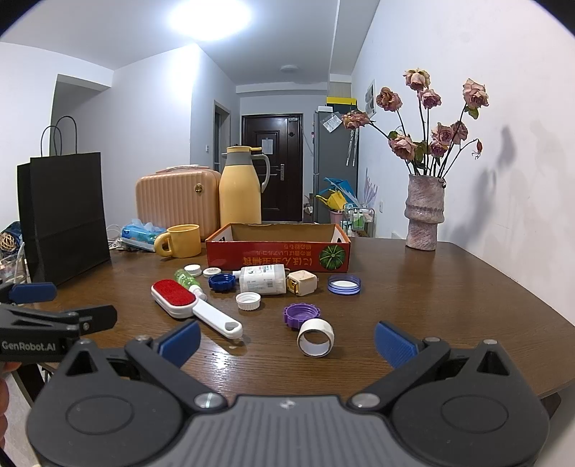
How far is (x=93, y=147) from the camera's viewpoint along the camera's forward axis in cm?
283.2

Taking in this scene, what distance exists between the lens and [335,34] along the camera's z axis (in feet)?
6.959

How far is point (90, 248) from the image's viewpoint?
1.993 feet

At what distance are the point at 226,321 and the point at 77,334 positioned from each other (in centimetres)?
25.0

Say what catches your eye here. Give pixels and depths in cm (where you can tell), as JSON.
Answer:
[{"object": "white tape ring", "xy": [315, 338]}, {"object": "beige block", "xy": [302, 283], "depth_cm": 49.0}, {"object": "green bottle", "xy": [185, 277], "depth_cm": 49.3}, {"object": "open orange cardboard box", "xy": [277, 251], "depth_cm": 59.8}, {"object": "red-and-white lint brush", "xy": [191, 305], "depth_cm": 40.3}, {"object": "white bottle", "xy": [262, 279], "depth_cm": 48.0}]

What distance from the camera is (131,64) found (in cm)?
245.7

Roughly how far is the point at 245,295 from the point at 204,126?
3441mm

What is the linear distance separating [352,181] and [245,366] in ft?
10.734

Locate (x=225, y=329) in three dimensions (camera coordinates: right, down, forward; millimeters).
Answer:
(-87, 97, 356)

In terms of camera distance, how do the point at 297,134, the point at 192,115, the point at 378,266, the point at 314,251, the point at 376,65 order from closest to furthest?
the point at 314,251 < the point at 378,266 < the point at 376,65 < the point at 192,115 < the point at 297,134

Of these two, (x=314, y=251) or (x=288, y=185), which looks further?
(x=288, y=185)

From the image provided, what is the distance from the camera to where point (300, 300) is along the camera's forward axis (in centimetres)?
48.0

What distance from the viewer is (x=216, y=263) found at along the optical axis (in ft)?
2.017

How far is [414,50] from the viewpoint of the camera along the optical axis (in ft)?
3.438

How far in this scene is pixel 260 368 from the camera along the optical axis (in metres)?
0.307

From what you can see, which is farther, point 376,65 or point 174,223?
point 376,65

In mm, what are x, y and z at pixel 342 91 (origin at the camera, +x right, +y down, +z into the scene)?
(814, -2554, 3445)

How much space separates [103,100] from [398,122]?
380.8cm
